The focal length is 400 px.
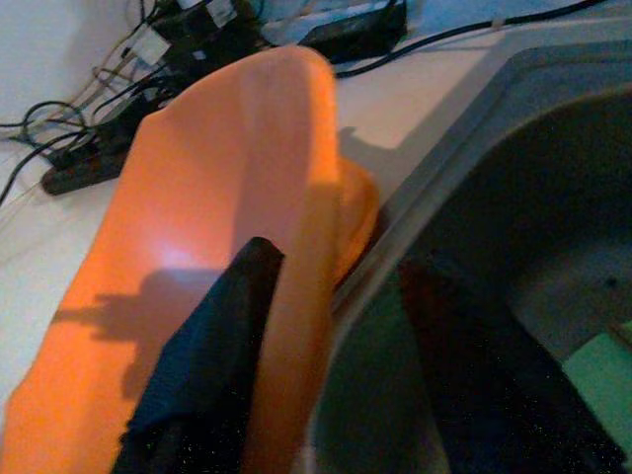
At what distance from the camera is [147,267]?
20.0cm

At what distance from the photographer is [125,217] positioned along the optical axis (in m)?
0.207

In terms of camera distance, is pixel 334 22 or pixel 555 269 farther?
pixel 334 22

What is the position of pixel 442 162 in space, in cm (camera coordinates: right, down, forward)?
(9.0, -4.9, 26.9)

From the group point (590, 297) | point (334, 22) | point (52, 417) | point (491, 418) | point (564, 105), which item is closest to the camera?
point (491, 418)

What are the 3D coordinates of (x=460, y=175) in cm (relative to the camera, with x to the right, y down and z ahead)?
(9.7, -3.8, 25.6)

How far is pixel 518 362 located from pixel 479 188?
22.0 centimetres

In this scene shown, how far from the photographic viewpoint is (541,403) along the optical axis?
0.058 metres

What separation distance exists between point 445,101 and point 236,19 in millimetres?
396

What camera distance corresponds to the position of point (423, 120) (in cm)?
31.5

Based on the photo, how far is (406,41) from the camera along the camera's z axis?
42.2 cm

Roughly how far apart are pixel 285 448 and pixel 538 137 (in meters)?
0.286

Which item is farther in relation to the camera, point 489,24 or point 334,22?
point 334,22

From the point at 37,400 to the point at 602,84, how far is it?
369 mm

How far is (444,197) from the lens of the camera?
0.248 metres

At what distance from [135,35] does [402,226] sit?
21.31 inches

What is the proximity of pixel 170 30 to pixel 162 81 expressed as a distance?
81 millimetres

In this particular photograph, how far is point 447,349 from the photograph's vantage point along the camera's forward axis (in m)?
0.075

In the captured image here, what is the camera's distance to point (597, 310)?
0.316 meters

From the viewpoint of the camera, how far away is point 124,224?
0.675ft

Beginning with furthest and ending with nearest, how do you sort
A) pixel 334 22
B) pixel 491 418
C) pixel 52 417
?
pixel 334 22, pixel 52 417, pixel 491 418

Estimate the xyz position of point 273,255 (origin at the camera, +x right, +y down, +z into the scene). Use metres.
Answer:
(-0.008, 0.005, 0.084)

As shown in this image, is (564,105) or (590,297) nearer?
(564,105)
